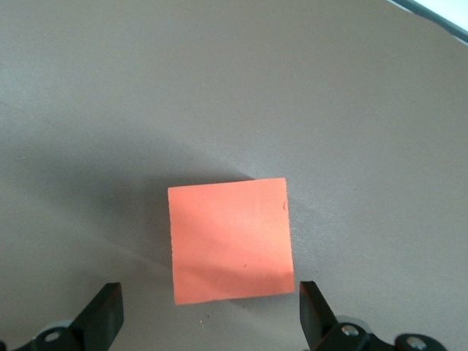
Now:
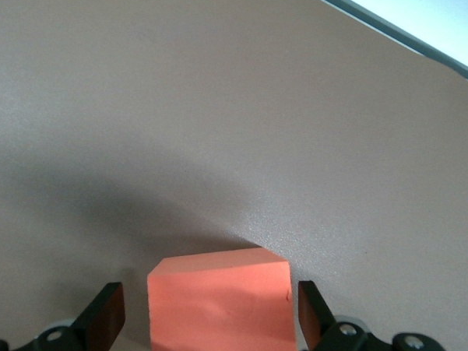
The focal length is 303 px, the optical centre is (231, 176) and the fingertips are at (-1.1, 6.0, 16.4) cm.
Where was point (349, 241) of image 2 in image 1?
[340, 179]
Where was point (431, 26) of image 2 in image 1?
out of view
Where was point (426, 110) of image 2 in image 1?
[414, 63]
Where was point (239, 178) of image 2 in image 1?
[243, 123]
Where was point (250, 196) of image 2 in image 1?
[252, 139]
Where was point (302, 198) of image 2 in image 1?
[299, 141]
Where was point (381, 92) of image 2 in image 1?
[373, 47]
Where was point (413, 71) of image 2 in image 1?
[403, 28]
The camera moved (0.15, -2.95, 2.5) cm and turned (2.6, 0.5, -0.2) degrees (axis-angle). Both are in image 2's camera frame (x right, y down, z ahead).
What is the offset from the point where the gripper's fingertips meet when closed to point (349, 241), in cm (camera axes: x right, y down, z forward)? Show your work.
Match in image 1: (340, 179)
Lens distortion: small
Corrected for the turn = (340, 179) rotated by (-2.6, -0.5, 0.2) degrees = (337, 193)
Shift in y = 193 - 241 = -48 px
Pixels from centre = 193 - 176 = 17 px
Depth = (focal length * move down - pixels from centre * move ahead) / shift = (303 * (-2.95) - 17 * 2.5) / (-48) = (-893.85 - 42.5) / (-48) = -936.35 / (-48) = 19.5 cm
Right of the camera = (x - centre x) * depth / focal length = (349 - 231) * 19.5 / 303 = 7.6 cm
Down from the camera = (y - centre y) * depth / focal length = (241 - 176) * 19.5 / 303 = 4.2 cm
Offset = (right, down, depth) - fingertips = (7.6, 4.2, 19.5) - (-1.1, 6.0, 16.4) = (8.7, -1.8, 3.1) cm
If I closed now, would that point be between the fingertips? no
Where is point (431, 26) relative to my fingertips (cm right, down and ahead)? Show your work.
Match in image 1: out of view, so can't triangulate
Estimated depth: about 22.2 cm
Right of the camera: about 14.8 cm
Down from the camera: about -11.1 cm
Offset = (right, down, depth) - fingertips = (14.8, -11.1, 22.2) - (-1.1, 6.0, 16.4) = (15.9, -17.1, 5.8) cm
If I closed now, would that point be between the fingertips? no
